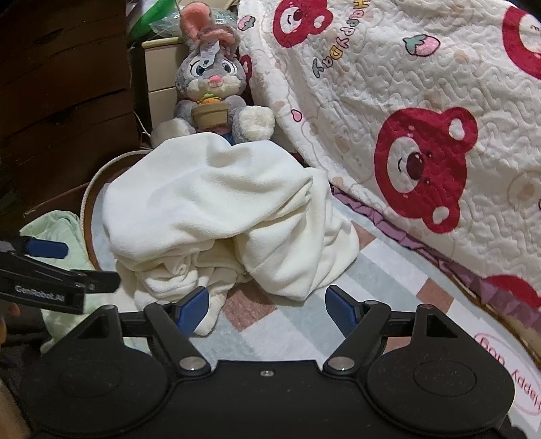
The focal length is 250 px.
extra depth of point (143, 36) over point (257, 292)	127 mm
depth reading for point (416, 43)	301 mm
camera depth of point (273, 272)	324 mm
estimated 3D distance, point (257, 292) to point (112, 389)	343 mm
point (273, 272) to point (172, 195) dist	166 mm
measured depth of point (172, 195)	315 mm
